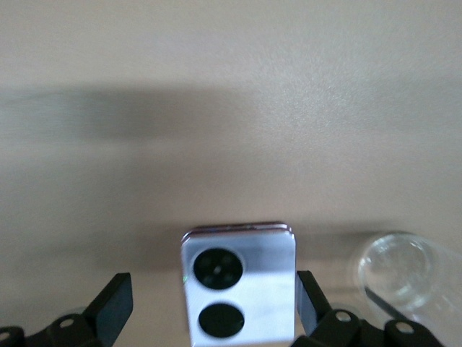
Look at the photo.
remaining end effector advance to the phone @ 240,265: 2.0 cm
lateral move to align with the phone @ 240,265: right: 1.6 cm
